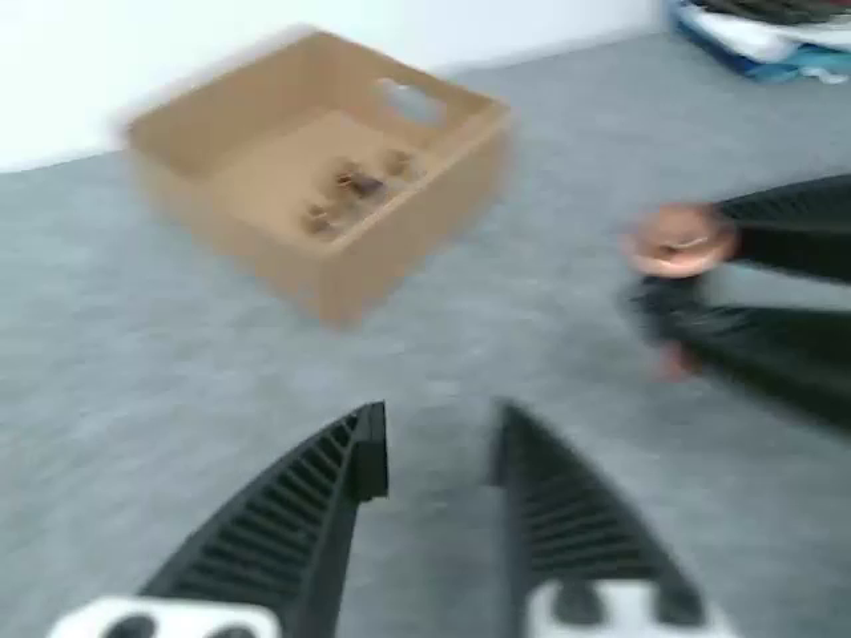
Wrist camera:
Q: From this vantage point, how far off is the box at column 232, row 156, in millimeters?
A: It's about 461 mm away.
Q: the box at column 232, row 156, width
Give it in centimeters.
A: Looks like 20.8 cm.
